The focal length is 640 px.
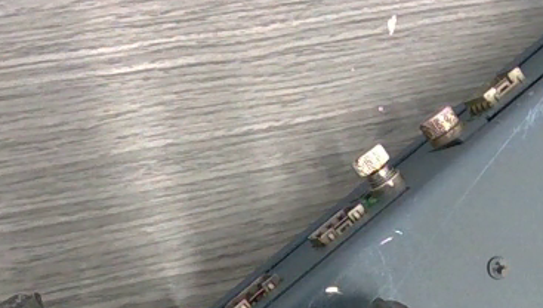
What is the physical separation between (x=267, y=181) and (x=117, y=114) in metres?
0.049

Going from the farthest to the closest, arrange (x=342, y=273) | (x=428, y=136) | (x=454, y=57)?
(x=454, y=57) > (x=428, y=136) > (x=342, y=273)

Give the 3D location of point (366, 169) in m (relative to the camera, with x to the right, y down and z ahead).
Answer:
(0.025, 0.005, 0.174)

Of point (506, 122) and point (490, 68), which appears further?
point (490, 68)

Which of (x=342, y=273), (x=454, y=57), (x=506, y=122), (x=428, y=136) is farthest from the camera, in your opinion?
(x=454, y=57)

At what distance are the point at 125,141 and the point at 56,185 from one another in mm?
24

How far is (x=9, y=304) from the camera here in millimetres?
130

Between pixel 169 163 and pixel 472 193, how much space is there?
0.277ft

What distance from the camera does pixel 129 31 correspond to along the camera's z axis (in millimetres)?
193

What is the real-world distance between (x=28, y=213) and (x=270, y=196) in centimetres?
7.1

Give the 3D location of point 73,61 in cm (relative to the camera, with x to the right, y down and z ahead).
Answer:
(-5.8, -2.7, 18.6)

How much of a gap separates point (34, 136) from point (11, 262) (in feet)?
0.119

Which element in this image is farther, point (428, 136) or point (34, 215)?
point (428, 136)

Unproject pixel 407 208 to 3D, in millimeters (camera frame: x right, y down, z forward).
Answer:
(34, 14, 165)

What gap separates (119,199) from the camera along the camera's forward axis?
183 mm

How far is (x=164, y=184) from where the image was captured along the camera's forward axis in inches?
7.38

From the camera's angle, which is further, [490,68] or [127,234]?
[490,68]

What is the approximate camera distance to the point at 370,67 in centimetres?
21.3

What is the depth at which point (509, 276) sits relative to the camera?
0.551 feet

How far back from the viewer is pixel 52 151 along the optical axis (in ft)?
0.590

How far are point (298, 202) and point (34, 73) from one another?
8.6 cm

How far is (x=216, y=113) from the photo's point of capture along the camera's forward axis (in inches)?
7.71

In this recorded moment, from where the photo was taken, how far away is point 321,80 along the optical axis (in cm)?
20.7
